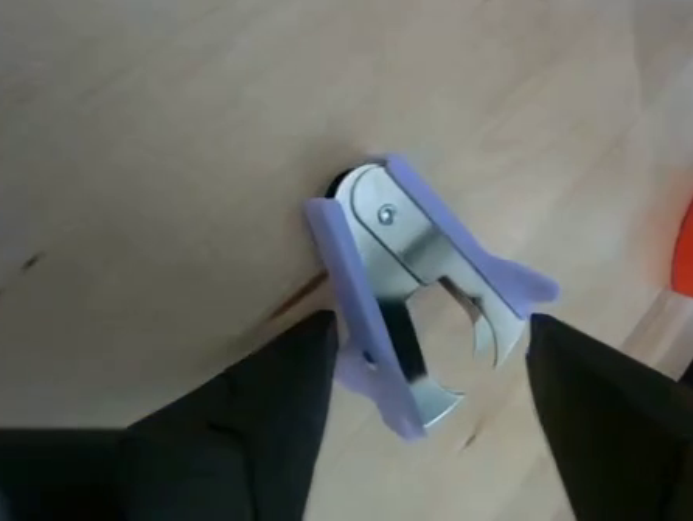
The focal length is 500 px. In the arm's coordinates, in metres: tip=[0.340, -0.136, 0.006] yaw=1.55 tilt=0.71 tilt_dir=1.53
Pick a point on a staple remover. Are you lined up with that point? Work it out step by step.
Staple remover: at (414, 286)
Where the gripper would land if lowered vertically: (386, 311)
Error right in the picture ≈ -0.004 m
Error up in the picture ≈ 0.012 m
Picture right, in the arm's axes = (cos(yaw), sin(yaw)) = (cos(1.55), sin(1.55)) = (0.021, 1.000)
Picture up, in the arm's axes = (-sin(yaw), cos(yaw)) = (-1.000, 0.021)
Move = error right × picture right + error up × picture up = -0.004 × (0.021, 1.000) + 0.012 × (-1.000, 0.021) = (-0.012, -0.004) m
Goal = tip + move = (0.340, -0.136) + (-0.012, -0.004) = (0.328, -0.140) m
Distance to move = √((-0.012)² + (-0.004)²) = 0.013 m
Lined up (within 0.02 m)? 0.013 < 0.02, so yes
